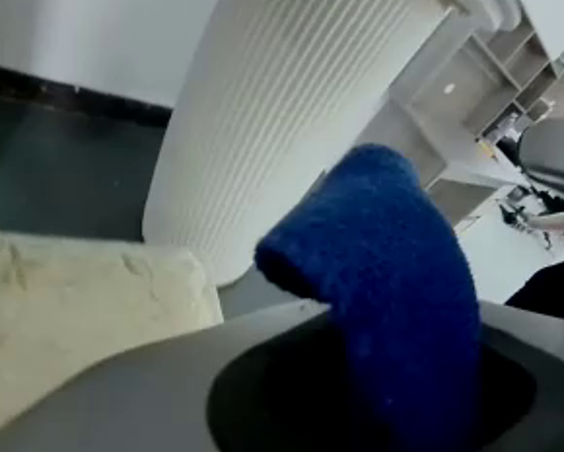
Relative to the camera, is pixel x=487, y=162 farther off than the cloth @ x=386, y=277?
Yes.
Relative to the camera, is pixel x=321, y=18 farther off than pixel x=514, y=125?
No.
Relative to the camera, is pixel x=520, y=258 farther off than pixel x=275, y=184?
Yes.
